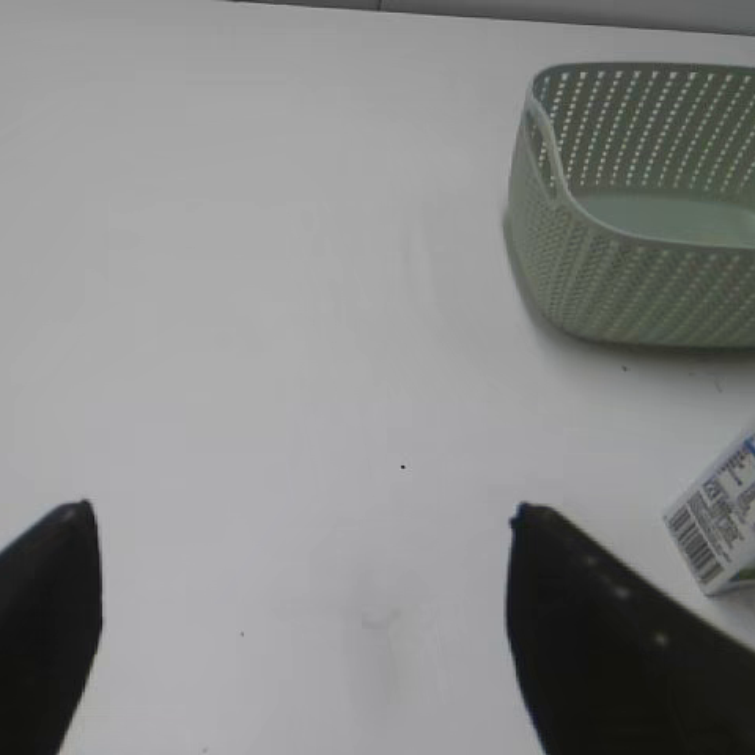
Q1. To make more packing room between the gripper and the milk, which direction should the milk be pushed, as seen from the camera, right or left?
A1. right

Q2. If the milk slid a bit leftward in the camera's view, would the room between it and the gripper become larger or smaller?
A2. smaller

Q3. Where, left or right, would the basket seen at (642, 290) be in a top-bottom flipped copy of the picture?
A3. right

